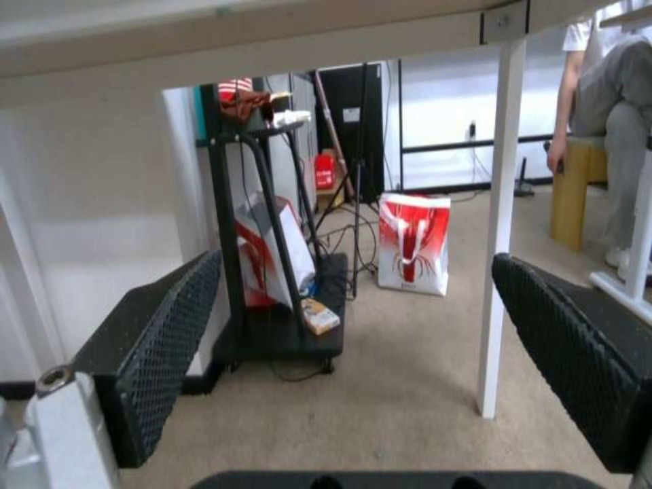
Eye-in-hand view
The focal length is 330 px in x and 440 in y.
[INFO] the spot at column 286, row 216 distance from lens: 112.6 cm
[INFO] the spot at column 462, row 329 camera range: 116.3 cm
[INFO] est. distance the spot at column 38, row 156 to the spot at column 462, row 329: 134.4 cm
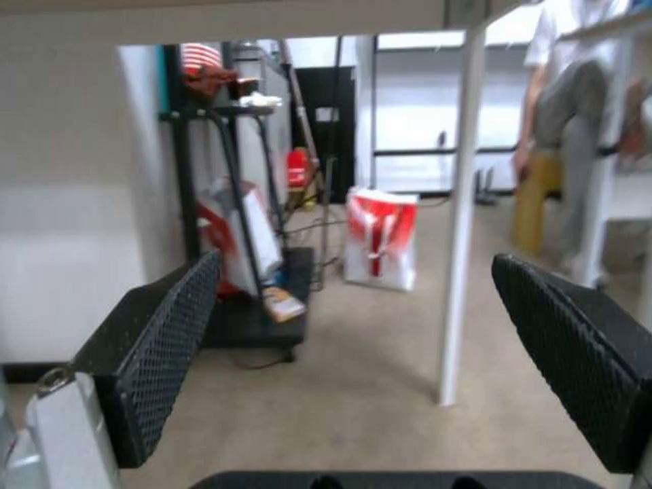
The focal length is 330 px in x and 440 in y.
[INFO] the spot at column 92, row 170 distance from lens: 82.6 cm
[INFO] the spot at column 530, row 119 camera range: 168.9 cm
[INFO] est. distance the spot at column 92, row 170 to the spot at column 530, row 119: 189.3 cm
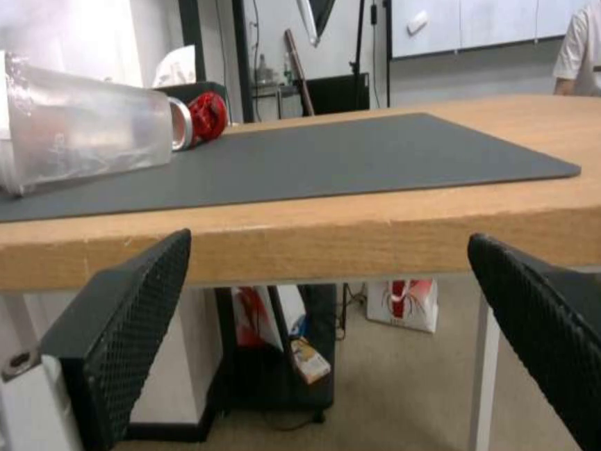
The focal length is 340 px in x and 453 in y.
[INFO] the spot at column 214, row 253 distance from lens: 15.3 cm
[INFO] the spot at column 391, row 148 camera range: 26.8 cm
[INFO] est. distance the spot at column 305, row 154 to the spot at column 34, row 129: 21.3 cm
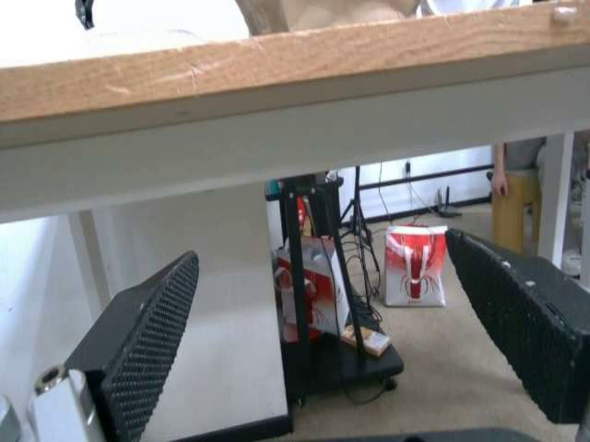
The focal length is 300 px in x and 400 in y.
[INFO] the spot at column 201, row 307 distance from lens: 86.8 cm
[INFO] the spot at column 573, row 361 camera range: 6.5 cm
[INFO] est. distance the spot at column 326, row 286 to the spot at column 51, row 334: 84.2 cm
